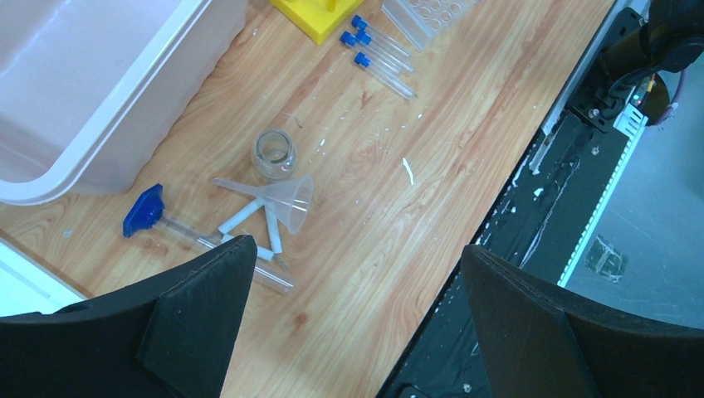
Question: If the wrist camera were remounted upside down, on which side of the funnel would the gripper show up in its photos, right or left?
Answer: Left.

Question: Counting pixel rows from the top of the image, which of the funnel or the long blue-capped tube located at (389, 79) has the higher row index?
Answer: The funnel.

Question: If the funnel slid straight away from the gripper, which way would it move across this image, left or right?
Answer: Left.

